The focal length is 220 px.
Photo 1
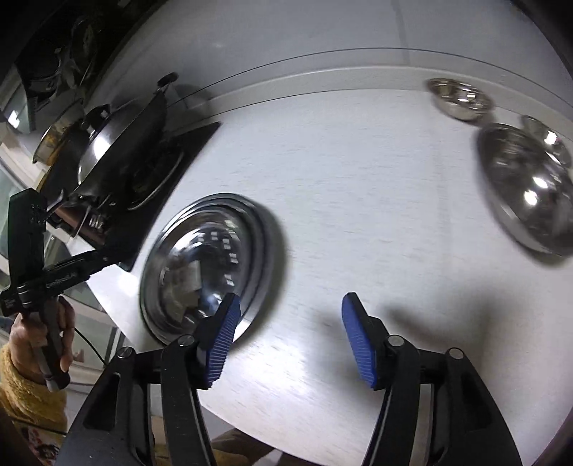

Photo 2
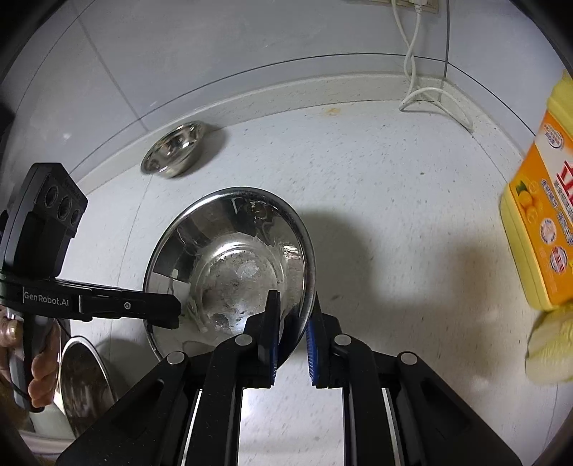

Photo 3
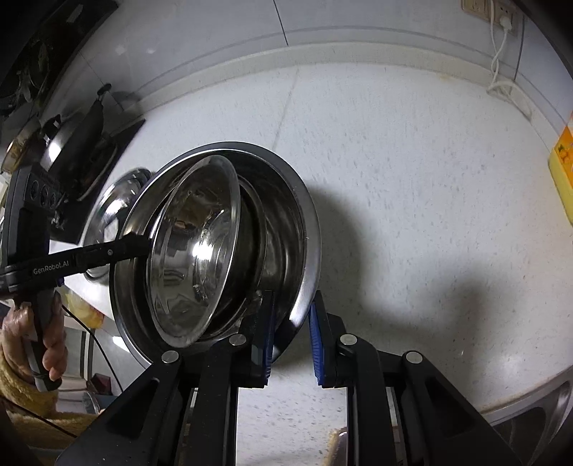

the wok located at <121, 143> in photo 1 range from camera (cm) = 28.2
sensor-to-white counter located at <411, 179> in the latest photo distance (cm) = 22.3
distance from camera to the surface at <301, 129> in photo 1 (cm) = 33.4
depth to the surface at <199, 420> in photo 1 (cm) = 4.2
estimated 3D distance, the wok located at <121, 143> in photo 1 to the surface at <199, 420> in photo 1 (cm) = 42.9
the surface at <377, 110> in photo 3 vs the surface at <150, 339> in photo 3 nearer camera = surface at <150, 339> in photo 3
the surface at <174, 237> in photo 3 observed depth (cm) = 17.6
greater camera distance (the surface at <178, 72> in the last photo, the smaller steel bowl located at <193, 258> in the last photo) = surface at <178, 72> in the last photo
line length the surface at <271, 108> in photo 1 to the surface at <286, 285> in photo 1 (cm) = 39.3
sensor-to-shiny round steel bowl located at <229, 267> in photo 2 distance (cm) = 17.9
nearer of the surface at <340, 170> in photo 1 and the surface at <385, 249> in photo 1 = surface at <385, 249> in photo 1
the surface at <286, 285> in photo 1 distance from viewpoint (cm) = 20.9
